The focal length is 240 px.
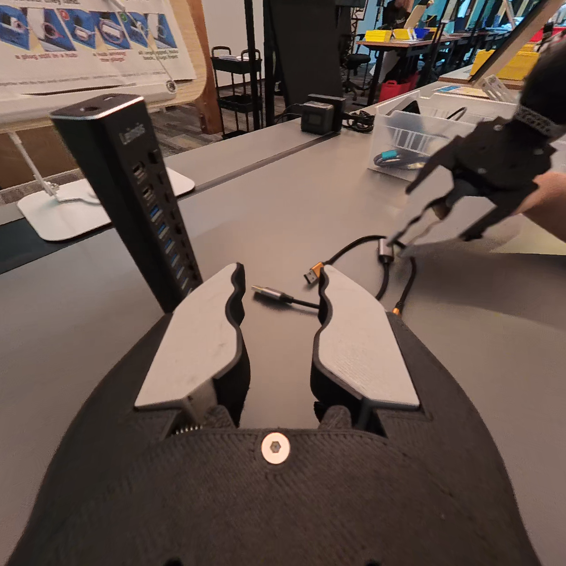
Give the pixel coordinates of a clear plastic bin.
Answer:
(429, 134)

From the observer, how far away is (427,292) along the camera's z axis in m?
0.259

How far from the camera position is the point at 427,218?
1.189 feet

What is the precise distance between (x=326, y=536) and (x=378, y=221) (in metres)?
0.368

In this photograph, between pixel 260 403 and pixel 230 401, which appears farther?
pixel 260 403

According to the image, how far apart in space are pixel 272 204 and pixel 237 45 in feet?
18.286

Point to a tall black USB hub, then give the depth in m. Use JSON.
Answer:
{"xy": [128, 189], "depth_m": 0.134}

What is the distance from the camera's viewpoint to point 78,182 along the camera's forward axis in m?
0.404

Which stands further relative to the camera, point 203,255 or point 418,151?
point 418,151

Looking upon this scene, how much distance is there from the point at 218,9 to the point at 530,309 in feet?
18.686

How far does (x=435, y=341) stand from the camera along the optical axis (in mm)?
219

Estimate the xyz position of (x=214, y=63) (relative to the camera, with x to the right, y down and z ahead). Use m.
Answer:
(-0.573, -1.833, 1.986)

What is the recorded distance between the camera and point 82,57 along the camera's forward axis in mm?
245

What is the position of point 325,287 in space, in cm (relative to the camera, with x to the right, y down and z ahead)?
(1.9, 0.2, 10.6)

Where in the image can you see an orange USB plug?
(314,272)

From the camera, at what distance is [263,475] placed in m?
0.046

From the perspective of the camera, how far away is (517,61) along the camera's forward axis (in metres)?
1.298

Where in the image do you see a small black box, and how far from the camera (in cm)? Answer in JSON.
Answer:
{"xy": [320, 118], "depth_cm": 59.4}

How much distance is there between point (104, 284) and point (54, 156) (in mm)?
2598

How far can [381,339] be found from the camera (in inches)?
3.17

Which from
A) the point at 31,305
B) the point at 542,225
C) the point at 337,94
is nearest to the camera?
the point at 31,305
